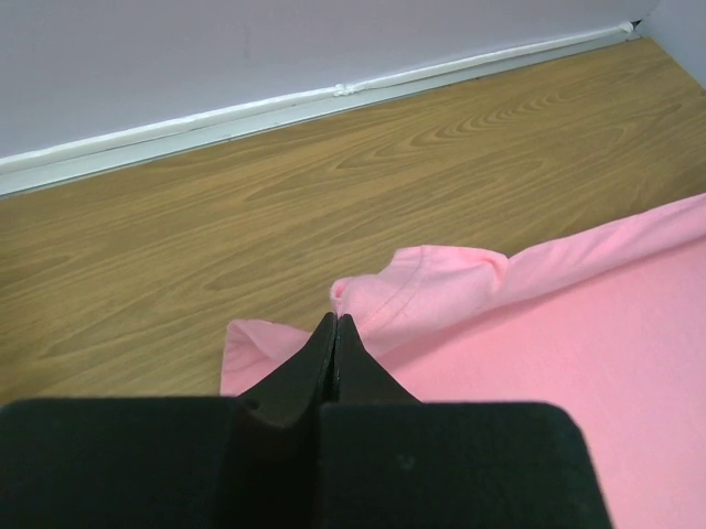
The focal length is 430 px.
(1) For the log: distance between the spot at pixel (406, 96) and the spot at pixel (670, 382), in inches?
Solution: approx. 16 inches
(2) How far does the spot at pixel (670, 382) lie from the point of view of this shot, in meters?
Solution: approx. 0.39 meters
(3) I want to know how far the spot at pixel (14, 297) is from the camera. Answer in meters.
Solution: approx. 0.32 meters
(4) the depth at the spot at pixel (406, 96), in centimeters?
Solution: approx. 51 centimeters
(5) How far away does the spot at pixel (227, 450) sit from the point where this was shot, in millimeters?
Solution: approx. 34 millimeters
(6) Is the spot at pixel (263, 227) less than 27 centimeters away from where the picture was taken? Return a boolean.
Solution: false
